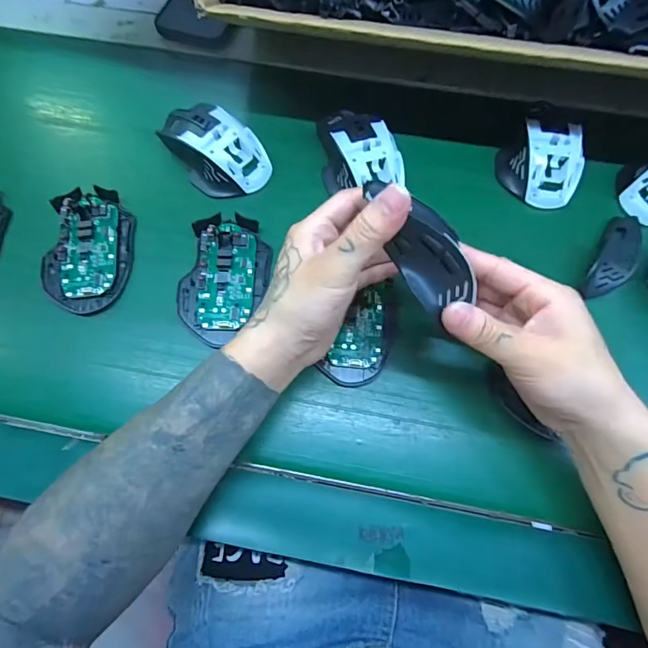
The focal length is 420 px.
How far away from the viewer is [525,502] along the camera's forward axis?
318 millimetres

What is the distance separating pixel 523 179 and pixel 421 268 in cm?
21.3

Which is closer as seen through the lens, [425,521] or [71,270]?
[425,521]

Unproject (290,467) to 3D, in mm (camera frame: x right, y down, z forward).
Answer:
(-26, 110, 322)

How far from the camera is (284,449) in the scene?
0.322 m

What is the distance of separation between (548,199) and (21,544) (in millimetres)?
469

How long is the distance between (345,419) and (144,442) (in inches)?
5.82

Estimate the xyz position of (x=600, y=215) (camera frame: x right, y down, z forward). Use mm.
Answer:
(251, -99, 389)

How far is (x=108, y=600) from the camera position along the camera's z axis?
0.243 m

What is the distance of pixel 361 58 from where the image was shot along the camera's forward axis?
1.468 ft

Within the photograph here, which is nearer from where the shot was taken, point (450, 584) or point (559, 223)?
point (450, 584)

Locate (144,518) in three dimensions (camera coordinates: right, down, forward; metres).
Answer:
(-0.104, 0.112, 0.240)

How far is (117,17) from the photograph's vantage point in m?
0.466

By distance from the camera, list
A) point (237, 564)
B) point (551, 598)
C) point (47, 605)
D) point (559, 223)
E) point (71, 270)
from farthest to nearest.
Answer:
point (237, 564), point (559, 223), point (71, 270), point (551, 598), point (47, 605)

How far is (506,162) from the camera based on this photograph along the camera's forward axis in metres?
0.404

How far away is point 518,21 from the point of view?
350mm

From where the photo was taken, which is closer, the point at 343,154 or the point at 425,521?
the point at 425,521

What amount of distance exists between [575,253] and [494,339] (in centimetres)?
17.6

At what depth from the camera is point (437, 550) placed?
1.002ft

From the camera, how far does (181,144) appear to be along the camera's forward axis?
37.1cm

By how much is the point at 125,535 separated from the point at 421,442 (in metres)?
0.210

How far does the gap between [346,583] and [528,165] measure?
17.09 inches

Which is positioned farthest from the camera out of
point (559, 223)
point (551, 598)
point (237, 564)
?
point (237, 564)
